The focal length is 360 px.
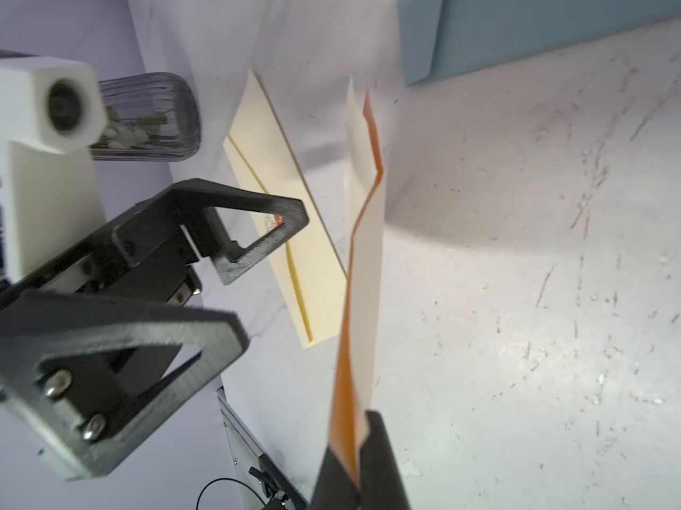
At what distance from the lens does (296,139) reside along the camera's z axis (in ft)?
0.911

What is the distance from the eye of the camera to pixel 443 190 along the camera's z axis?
18.1 cm

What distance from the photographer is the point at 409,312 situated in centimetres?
22.8

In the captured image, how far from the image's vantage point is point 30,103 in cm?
13.3

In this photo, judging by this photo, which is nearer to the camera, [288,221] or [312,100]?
[288,221]

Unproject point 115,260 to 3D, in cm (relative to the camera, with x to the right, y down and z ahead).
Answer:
(-10.8, 0.2, 17.7)

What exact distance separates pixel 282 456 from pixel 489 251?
46.3 cm

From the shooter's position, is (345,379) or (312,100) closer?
(345,379)

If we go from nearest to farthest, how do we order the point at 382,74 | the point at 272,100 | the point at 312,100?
the point at 382,74 < the point at 312,100 < the point at 272,100

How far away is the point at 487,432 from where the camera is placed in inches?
8.00

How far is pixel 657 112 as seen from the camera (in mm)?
107

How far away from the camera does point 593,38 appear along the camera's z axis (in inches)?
4.50

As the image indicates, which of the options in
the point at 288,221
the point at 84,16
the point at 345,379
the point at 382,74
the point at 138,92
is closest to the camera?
the point at 345,379

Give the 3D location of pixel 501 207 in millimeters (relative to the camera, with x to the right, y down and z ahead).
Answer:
(74, -20, 159)

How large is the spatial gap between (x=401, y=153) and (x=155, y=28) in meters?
0.477

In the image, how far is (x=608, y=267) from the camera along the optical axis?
132 millimetres

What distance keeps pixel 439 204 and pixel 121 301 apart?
14.6 cm

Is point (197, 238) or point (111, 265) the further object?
point (197, 238)

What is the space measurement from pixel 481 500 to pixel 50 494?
28.29 inches

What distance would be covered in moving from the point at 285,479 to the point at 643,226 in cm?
55.0

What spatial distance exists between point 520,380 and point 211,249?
189 mm

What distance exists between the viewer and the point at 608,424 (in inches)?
5.86

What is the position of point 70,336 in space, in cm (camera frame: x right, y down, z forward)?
(-8.7, 2.4, 12.1)
